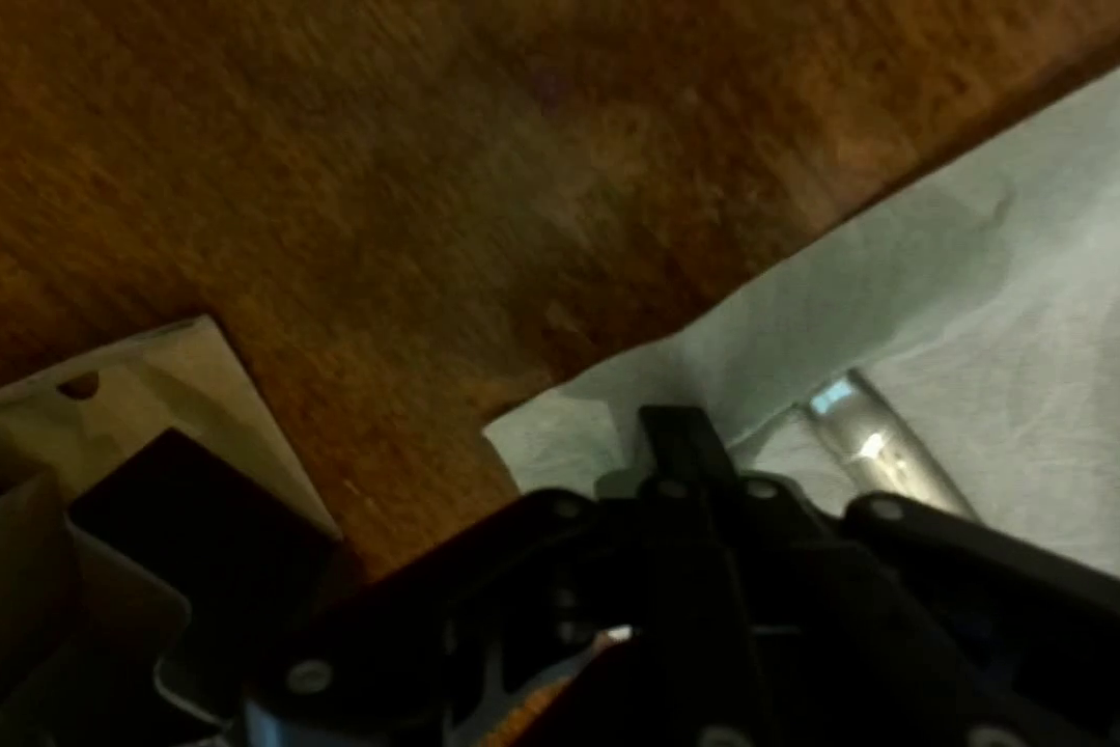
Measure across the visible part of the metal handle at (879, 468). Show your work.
True span: about 1.7 cm
Edge pixels: (856, 488), (918, 437)
Apparent span = sqrt((918 - 856)^2 + (488 - 437)^2) = 80 px
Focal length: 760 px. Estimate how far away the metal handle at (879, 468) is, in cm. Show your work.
Distance = focal length * true span / apparent span = 760 * 1.7 / 80 = 16.1 cm
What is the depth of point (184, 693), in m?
0.14
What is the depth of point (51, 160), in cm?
17.3
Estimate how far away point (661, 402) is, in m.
0.17
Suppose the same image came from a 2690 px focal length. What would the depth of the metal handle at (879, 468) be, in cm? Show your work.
Distance = focal length * true span / apparent span = 2690 * 1.7 / 80 = 57.2 cm
